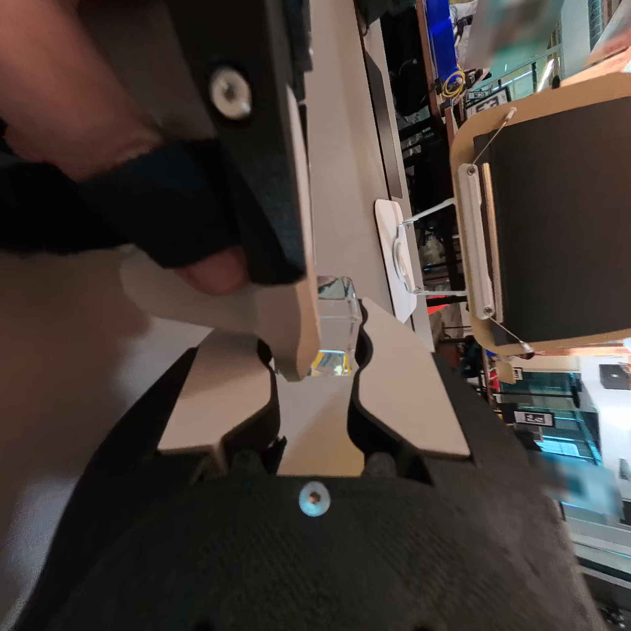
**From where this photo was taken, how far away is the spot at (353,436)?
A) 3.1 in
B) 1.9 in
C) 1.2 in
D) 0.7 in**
A

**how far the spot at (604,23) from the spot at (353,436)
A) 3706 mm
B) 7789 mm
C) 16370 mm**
B

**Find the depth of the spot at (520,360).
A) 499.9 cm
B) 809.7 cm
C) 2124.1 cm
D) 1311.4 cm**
A

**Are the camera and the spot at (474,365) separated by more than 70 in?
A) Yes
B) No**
A

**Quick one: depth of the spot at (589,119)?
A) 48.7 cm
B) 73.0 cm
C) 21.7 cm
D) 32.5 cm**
D

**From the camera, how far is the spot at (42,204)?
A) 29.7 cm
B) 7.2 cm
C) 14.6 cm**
B

